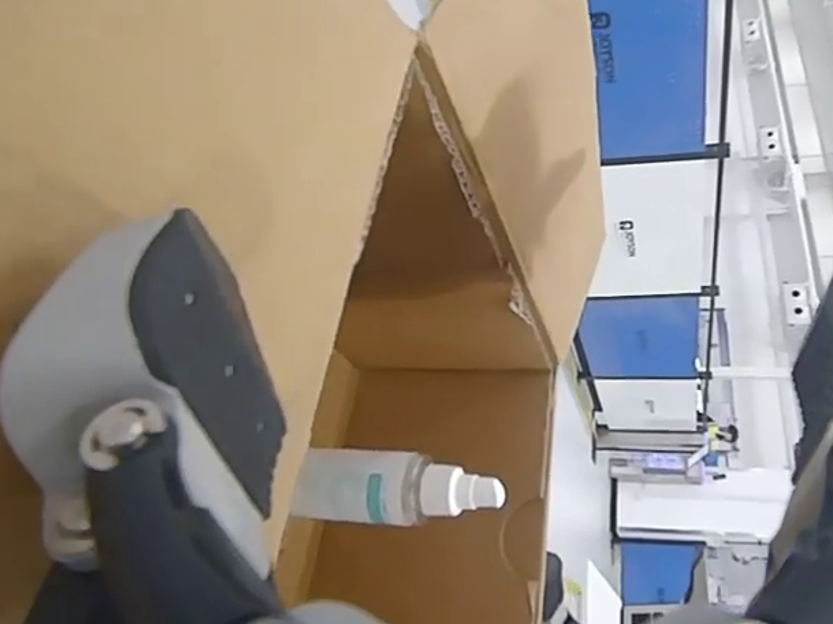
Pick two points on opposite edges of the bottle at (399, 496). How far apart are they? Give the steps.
Actual size ~ 4.0 cm
Endpoints: (397, 527), (402, 452)
Size in pixels = sqrt((402 - 397)**2 + (527 - 452)**2) = 75 px
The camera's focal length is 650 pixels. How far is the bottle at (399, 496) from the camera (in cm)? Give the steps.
Distance from the camera = focal length * actual size / size in pixels = 650 * 4.0 / 75 = 34.7 cm
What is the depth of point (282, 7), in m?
0.17
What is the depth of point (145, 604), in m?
0.07
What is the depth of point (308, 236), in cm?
17.3
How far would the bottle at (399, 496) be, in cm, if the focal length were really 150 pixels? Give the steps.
Distance from the camera = focal length * actual size / size in pixels = 150 * 4.0 / 75 = 8.0 cm
